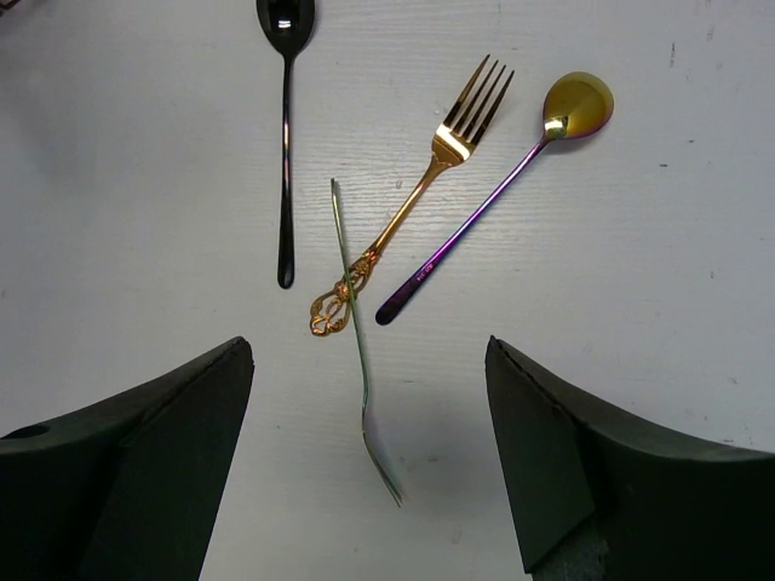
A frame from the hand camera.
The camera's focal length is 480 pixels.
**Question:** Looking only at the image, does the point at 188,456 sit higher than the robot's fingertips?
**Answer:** No.

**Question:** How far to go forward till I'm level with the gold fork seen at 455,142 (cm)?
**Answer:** 18.8 cm in the pointing direction.

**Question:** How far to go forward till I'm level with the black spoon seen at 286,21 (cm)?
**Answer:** 25.0 cm in the pointing direction.

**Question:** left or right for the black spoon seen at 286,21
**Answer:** I'd say left.

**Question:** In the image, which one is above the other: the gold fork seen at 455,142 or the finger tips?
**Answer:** In the image, the gold fork seen at 455,142 is above the finger tips.

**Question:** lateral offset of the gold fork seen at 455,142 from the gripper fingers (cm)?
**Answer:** From here, 4.9 cm right.

